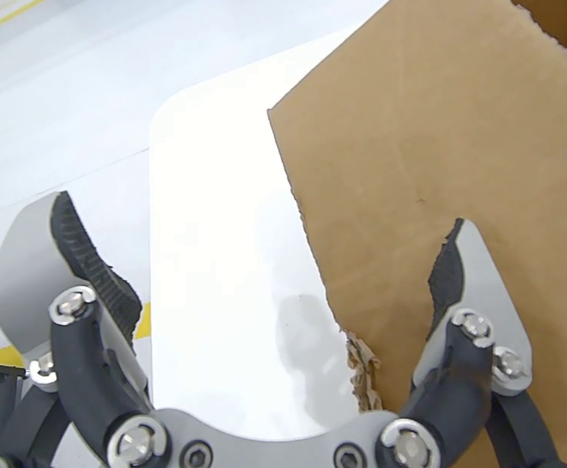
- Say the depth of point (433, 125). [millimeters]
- 141 mm
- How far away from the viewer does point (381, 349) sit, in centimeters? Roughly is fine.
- 14 cm
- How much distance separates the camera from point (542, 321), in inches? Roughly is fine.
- 4 in
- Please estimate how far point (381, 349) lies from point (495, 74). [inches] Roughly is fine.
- 4 in
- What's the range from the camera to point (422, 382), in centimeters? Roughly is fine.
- 8 cm
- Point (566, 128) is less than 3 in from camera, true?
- no
